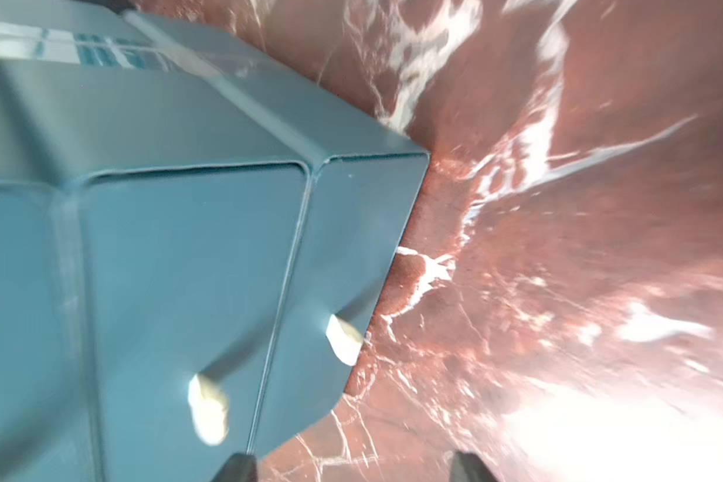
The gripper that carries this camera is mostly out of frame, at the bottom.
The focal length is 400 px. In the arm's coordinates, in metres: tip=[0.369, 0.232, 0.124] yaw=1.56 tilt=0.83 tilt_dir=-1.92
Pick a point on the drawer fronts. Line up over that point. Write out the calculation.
Drawer fronts: pixel (188, 292)
Going straight down, the gripper lands at: (542, 332)
Error right in the picture ≈ -0.067 m
Error up in the picture ≈ 0.028 m
Picture right, in the arm's axes = (cos(yaw), sin(yaw)) = (cos(1.56), sin(1.56)) = (0.011, 1.000)
Picture up, in the arm's axes = (-sin(yaw), cos(yaw)) = (-1.000, 0.011)
Move = error right · picture right + error up · picture up = -0.067 · (0.011, 1.000) + 0.028 · (-1.000, 0.011) = (-0.029, -0.067) m
Target = tip + move = (0.369, 0.232) + (-0.029, -0.067) = (0.340, 0.165) m
Length of the move = √((-0.029)² + (-0.067)²) = 0.073 m
Lined up already (within 0.02 m)? 0.073 ≥ 0.02, so no
